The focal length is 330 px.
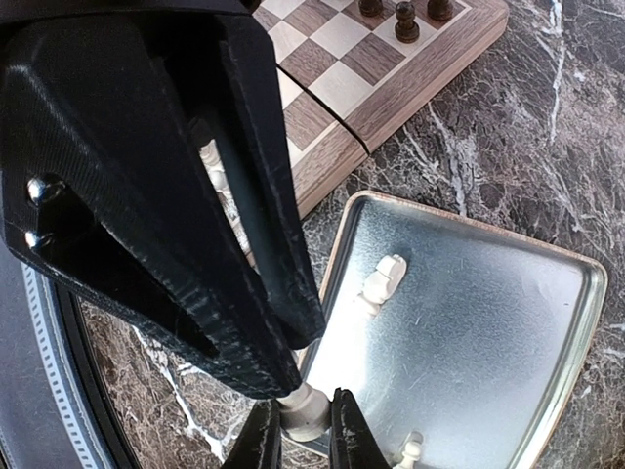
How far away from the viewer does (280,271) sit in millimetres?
70

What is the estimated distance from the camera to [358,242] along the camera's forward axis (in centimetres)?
20.1

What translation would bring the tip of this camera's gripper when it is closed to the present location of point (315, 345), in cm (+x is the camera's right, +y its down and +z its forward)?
(0.8, 1.8, 11.1)

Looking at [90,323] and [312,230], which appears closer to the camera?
[312,230]

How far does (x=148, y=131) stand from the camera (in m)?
0.041

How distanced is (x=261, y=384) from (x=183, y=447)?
0.247 m

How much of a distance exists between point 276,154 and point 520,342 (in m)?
0.185

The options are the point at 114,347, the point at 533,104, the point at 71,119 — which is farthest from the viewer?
the point at 114,347

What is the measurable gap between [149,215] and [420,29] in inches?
8.10

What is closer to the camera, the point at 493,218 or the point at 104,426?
the point at 493,218

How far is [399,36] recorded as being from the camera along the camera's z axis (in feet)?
0.572

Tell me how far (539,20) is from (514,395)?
0.855 feet

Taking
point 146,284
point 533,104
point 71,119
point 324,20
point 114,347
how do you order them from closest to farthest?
point 71,119 → point 146,284 → point 533,104 → point 324,20 → point 114,347

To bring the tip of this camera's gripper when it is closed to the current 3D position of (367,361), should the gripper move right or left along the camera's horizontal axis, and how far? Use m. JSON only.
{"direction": "right", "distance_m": 0.039}

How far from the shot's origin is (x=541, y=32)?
6.62 inches

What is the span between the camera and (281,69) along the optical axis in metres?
0.204

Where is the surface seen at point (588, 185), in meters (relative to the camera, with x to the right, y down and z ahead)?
(0.179, -0.031, 0.156)

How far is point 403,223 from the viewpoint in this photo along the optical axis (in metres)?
0.194

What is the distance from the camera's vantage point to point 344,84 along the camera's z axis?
0.616ft

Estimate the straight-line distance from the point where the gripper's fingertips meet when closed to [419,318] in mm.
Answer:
116

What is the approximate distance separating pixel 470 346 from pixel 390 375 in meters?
0.052

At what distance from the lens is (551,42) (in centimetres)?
16.6

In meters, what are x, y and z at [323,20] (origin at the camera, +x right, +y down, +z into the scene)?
(0.014, -0.147, 0.197)

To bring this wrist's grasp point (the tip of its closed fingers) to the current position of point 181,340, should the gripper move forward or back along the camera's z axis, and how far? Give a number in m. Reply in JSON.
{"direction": "back", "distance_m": 0.035}

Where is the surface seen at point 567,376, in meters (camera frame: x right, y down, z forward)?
(0.159, 0.085, 0.145)

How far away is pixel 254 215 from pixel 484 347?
0.567ft

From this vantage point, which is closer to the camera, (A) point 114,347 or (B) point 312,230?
(B) point 312,230
